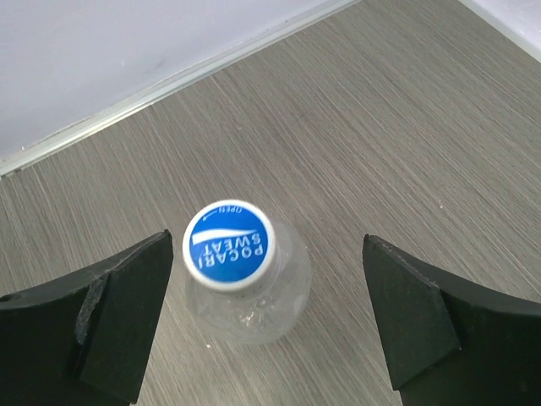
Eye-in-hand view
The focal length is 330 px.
- is the blue-topped cap at <228, 244> on the right or left of the robot hand in this shot?
= left
- In the wrist camera's frame, what's the left/right, up/down and forward/back translation from the seemingly plastic bottle at <248, 279> to the blue-topped cap at <228, 244>? Give it in millimetres. No need to be exact. Use signs: + is right and up and forward.
= [-6, 10, 2]
